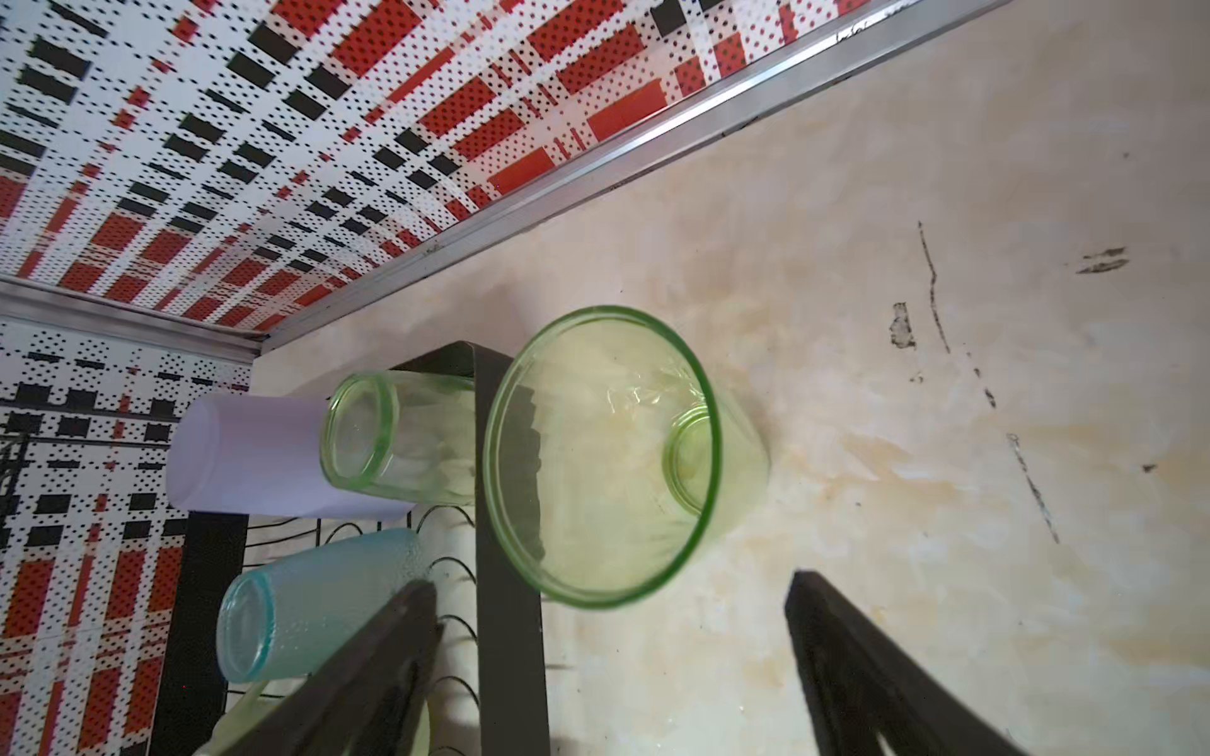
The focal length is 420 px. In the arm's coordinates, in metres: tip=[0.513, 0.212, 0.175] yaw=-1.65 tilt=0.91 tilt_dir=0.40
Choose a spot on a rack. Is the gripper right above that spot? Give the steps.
Rack: at (511, 621)
Going straight down, the gripper lands at: (648, 601)
Offset right in the image ~ -0.132 m
Offset up in the image ~ -0.033 m
Image right, in the arm's axes = (cos(yaw), sin(yaw)) = (cos(-1.65), sin(-1.65)) = (-0.079, -0.997)
Image up, in the arm's axes = (-sin(yaw), cos(yaw)) = (0.997, -0.079)
Move = offset right * image right + offset up * image up = -0.132 * (-0.079, -0.997) + (-0.033) * (0.997, -0.079) = (-0.022, 0.134) m
Goal = tip + move = (0.513, 0.212) + (-0.022, 0.134) = (0.491, 0.346) m
Length of the move = sqrt((-0.022)**2 + 0.134**2) = 0.136 m
Lined up (within 0.02 m)? 0.136 >= 0.02, so no
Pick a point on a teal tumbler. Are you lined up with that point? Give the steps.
Teal tumbler: at (309, 609)
Going straight down, the gripper lands at: (648, 601)
Offset right in the image ~ -0.239 m
Offset up in the image ~ -0.028 m
Image right, in the arm's axes = (cos(yaw), sin(yaw)) = (cos(-1.65), sin(-1.65)) = (-0.079, -0.997)
Image up, in the arm's axes = (-sin(yaw), cos(yaw)) = (0.997, -0.079)
Move = offset right * image right + offset up * image up = -0.239 * (-0.079, -0.997) + (-0.028) * (0.997, -0.079) = (-0.009, 0.240) m
Goal = tip + move = (0.513, 0.212) + (-0.009, 0.240) = (0.504, 0.452) m
Length of the move = sqrt((-0.009)**2 + 0.240**2) = 0.240 m
Lined up (within 0.02 m)? 0.240 >= 0.02, so no
